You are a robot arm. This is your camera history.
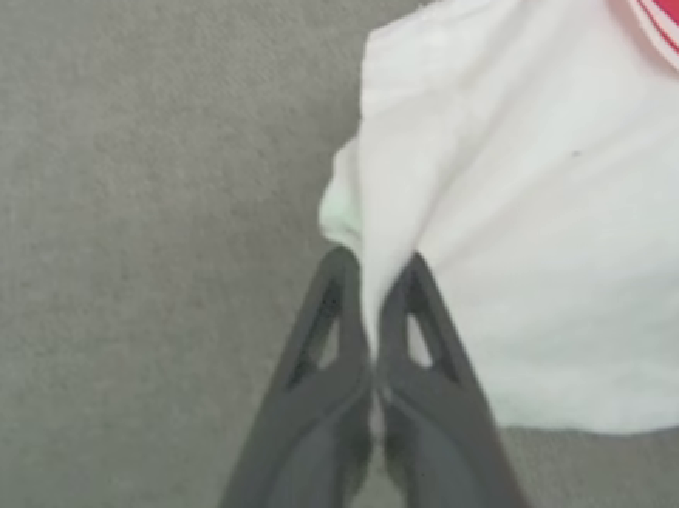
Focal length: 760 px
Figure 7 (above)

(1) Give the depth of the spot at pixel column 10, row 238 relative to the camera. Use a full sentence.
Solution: The range from the camera to the spot at pixel column 10, row 238 is 27.6 cm.
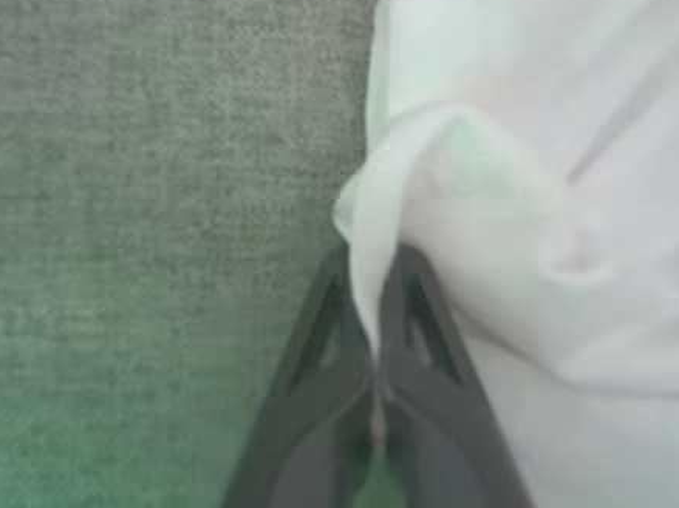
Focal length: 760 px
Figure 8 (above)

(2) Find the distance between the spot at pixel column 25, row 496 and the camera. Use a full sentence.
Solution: The spot at pixel column 25, row 496 appears at a camera distance of 9.4 cm.
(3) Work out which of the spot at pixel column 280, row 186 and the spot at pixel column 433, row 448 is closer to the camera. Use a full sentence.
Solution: In the comparison between the spot at pixel column 280, row 186 and the spot at pixel column 433, row 448, the closer to the camera is the spot at pixel column 433, row 448.
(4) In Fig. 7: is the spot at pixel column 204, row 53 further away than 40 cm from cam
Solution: nope
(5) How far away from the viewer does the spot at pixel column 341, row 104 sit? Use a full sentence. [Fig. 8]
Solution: The distance between the lens and the spot at pixel column 341, row 104 is 9.5 cm.
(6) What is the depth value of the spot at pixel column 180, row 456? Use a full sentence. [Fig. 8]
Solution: The range from the camera to the spot at pixel column 180, row 456 is 9.6 cm.
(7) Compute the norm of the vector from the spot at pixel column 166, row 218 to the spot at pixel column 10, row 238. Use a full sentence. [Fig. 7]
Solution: The distance separating the spot at pixel column 166, row 218 and the spot at pixel column 10, row 238 is roughly 5.7 cm.
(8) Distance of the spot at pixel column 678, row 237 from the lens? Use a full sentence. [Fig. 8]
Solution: The range from the camera to the spot at pixel column 678, row 237 is 10.4 cm.
